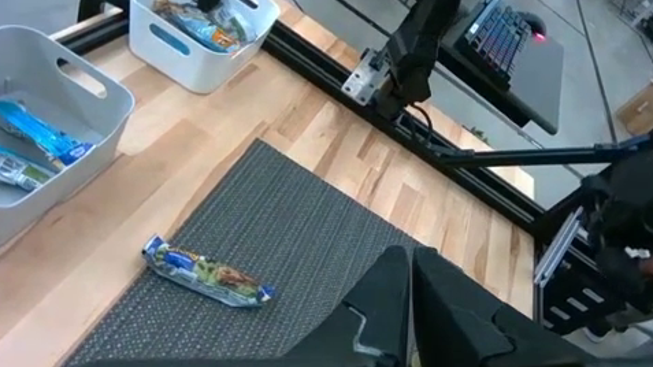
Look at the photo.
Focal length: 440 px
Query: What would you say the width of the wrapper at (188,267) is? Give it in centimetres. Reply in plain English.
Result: Side to side, the width of the wrapper at (188,267) is about 3.5 centimetres.
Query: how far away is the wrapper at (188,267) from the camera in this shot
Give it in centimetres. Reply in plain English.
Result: The photo places the wrapper at (188,267) at a depth of 43.3 centimetres.
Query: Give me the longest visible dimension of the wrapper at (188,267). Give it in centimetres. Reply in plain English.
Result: The maximum extent of the wrapper at (188,267) is roughly 13.1 centimetres.
